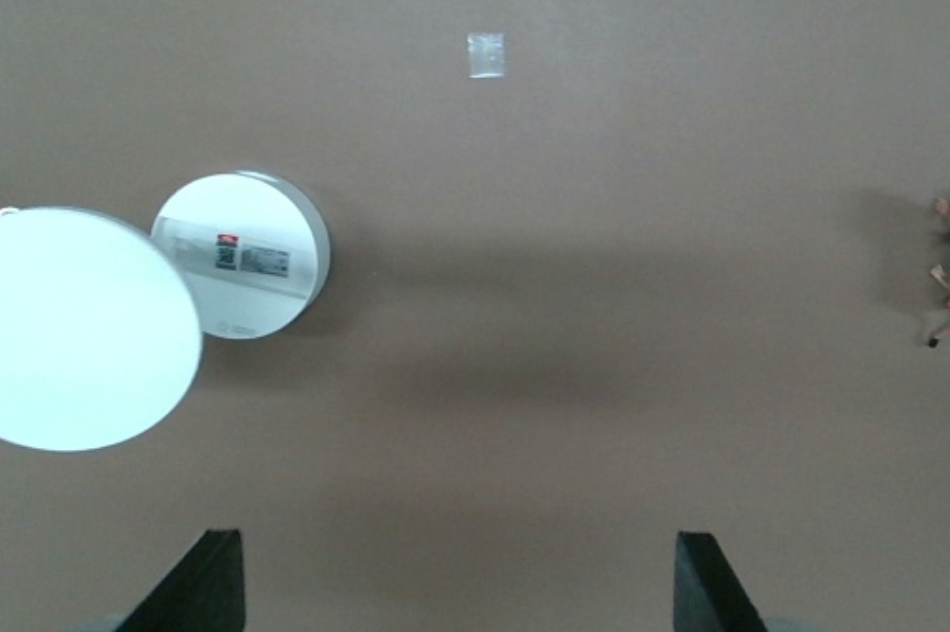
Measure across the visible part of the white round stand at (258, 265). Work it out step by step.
True span ≈ 11.2 cm
Edge pixels: (208, 177), (289, 320)
Span in the image = √((289 - 208)² + (320 - 177)²) = 164 px
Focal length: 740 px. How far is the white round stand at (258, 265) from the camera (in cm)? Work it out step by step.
Distance = focal length · true span / span in the image = 740 · 11.2 / 164 = 50.5 cm
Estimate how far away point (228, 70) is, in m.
0.512
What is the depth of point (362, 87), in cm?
51.4
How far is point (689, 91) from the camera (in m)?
0.513
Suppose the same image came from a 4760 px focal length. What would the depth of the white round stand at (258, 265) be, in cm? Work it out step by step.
Distance = focal length · true span / span in the image = 4760 · 11.2 / 164 = 325.1 cm
